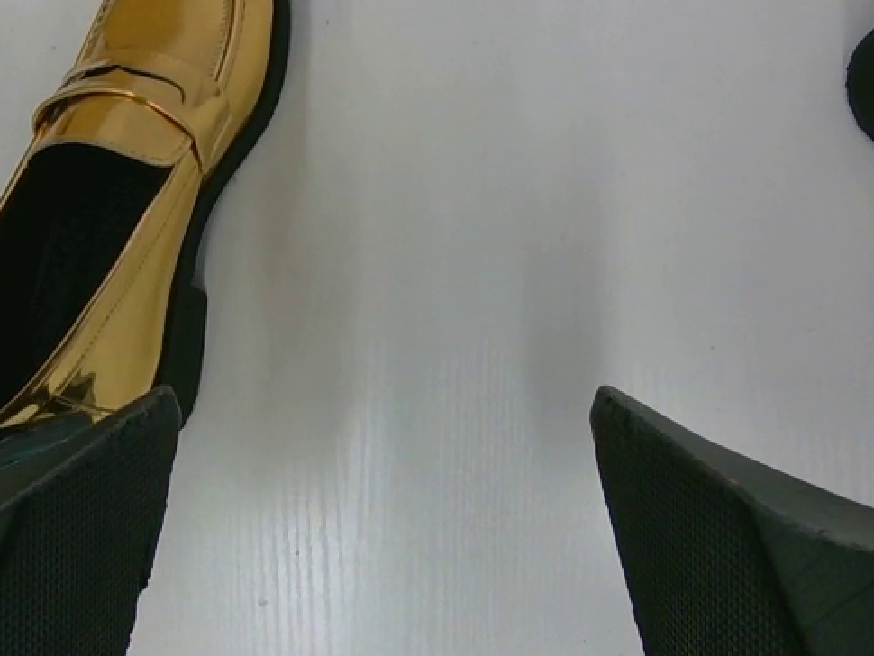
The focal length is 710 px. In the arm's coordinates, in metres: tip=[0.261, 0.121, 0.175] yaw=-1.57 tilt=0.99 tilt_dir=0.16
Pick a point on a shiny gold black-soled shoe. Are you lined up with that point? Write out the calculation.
Shiny gold black-soled shoe: pixel (65, 350)
Spot straight below the gripper: (469, 391)
Offset right in the picture ≈ -0.131 m
Offset up in the picture ≈ 0.015 m
Picture right, in the arm's axes = (cos(yaw), sin(yaw)) = (cos(-1.57), sin(-1.57)) = (0.001, -1.000)
Picture up, in the arm's axes = (-sin(yaw), cos(yaw)) = (1.000, 0.001)
Move = offset right * picture right + offset up * picture up = -0.131 * (0.001, -1.000) + 0.015 * (1.000, 0.001) = (0.015, 0.131) m
Goal = tip + move = (0.261, 0.121) + (0.015, 0.131) = (0.276, 0.252) m
Length of the move = sqrt(0.015^2 + 0.131^2) = 0.132 m
Lined up (within 0.02 m)? 0.132 >= 0.02, so no
